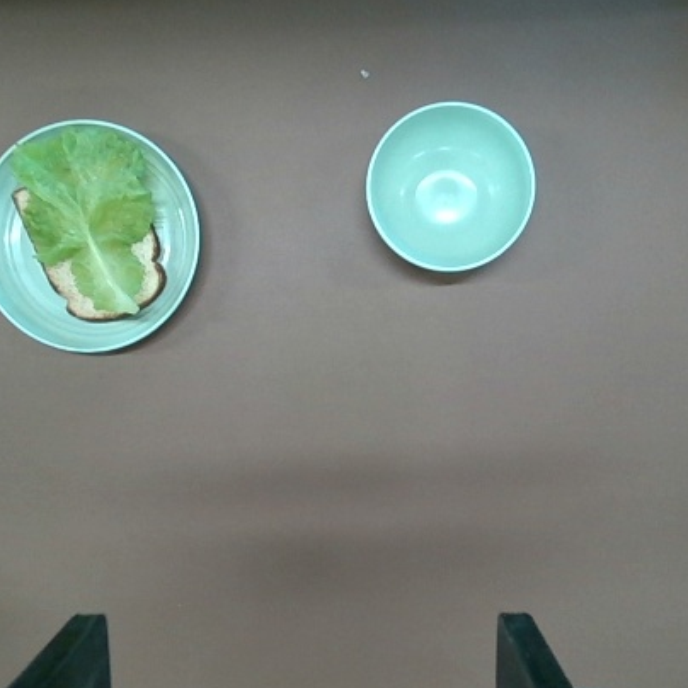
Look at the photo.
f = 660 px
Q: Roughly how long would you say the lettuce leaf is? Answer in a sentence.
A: Along its longest axis, the lettuce leaf measures 160 millimetres.
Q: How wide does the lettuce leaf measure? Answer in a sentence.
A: In reality, the lettuce leaf is 111 millimetres wide.
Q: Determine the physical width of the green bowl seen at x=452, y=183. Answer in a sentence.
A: The true width of the green bowl seen at x=452, y=183 is 138 millimetres.
